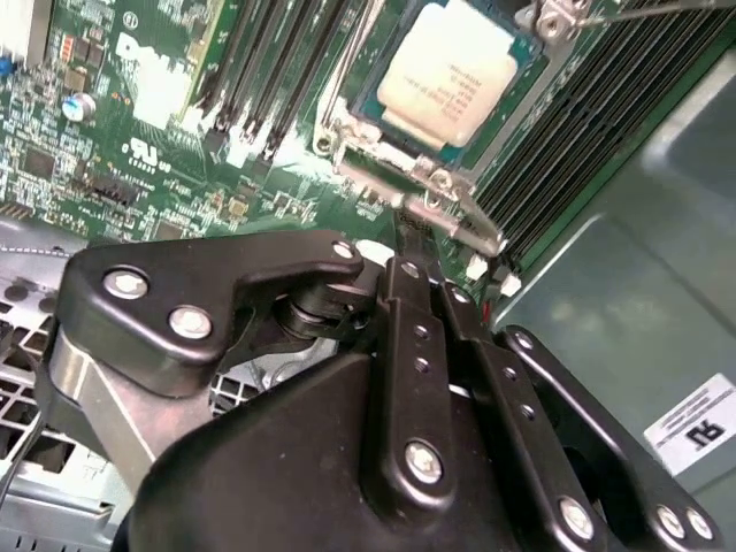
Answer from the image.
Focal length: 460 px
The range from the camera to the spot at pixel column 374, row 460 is 2.5 in.
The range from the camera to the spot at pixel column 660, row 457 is 5.4 in.
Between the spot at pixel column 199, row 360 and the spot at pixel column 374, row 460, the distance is 1.2 in.
